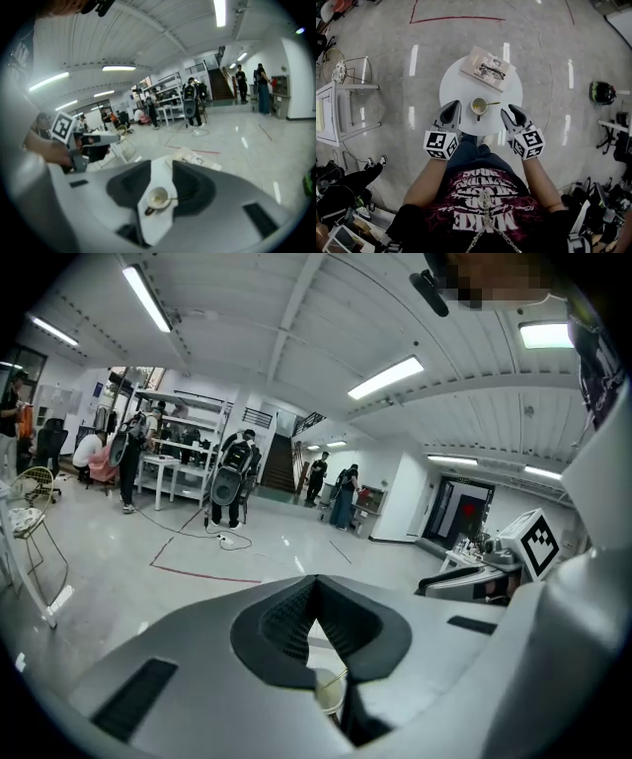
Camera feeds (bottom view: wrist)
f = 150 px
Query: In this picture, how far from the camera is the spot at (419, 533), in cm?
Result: 450.3 centimeters
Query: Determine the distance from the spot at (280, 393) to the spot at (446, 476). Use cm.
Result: 573.2 centimeters
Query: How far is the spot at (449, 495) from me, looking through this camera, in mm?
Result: 4381 millimeters
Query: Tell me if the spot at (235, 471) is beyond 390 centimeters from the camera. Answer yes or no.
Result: no
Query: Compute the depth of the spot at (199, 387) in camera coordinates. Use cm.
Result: 502.2 centimeters
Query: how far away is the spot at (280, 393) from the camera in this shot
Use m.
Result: 2.747 meters
